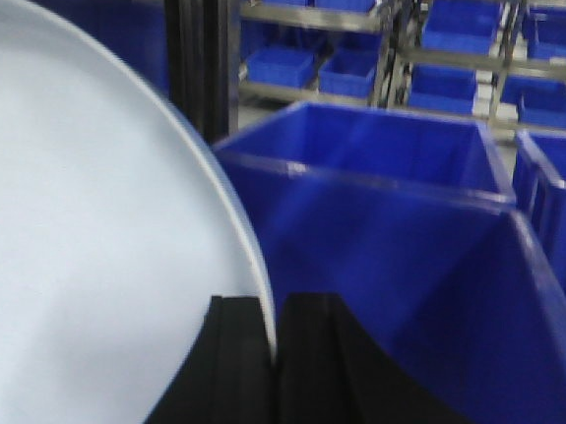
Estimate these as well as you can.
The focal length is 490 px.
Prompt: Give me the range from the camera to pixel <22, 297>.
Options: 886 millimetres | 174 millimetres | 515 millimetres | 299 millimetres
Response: 174 millimetres

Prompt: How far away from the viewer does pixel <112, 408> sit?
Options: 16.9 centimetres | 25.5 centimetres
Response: 16.9 centimetres

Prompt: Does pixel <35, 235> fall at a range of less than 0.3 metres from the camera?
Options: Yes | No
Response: Yes

